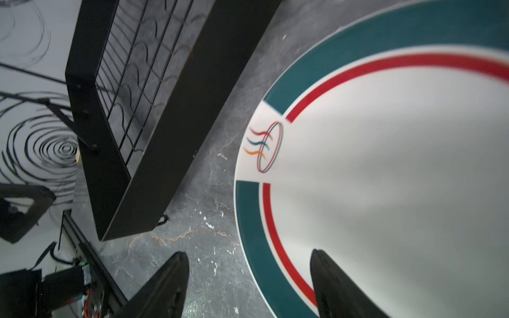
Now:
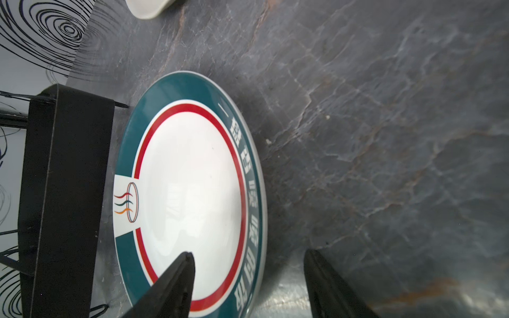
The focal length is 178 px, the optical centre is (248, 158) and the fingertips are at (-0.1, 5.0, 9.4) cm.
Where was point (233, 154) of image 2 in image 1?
out of view
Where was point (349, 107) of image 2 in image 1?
out of view
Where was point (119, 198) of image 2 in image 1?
[254, 134]
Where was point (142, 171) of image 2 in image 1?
[301, 118]
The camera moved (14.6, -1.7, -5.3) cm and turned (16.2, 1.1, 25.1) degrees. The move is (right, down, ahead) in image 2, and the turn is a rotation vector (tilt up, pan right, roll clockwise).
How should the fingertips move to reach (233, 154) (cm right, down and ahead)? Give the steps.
Same point in image 1: out of view, so can't triangulate
Estimated depth ≈ 11.9 cm
Right of the camera = (x - centre x) · depth / focal length = (233 - 248) · 11.9 / 178 = -1.0 cm
Down from the camera = (y - centre y) · depth / focal length = (154 - 158) · 11.9 / 178 = -0.3 cm
From the fingertips = (right, down, depth) - fingertips = (-1.0, -0.3, 11.9) - (-0.1, 5.0, 9.4) = (-0.9, -5.3, 2.5) cm
Between the fingers? no
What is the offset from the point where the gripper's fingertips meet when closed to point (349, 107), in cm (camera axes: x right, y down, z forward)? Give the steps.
Same point in image 1: out of view, so can't triangulate
Estimated depth ≈ 8.9 cm
Right of the camera ≈ 5.1 cm
Down from the camera ≈ -2.4 cm
From the fingertips = (right, down, depth) - fingertips = (5.1, -2.4, 8.9) - (-0.1, 5.0, 9.4) = (5.2, -7.4, -0.5) cm
Between the fingers? no
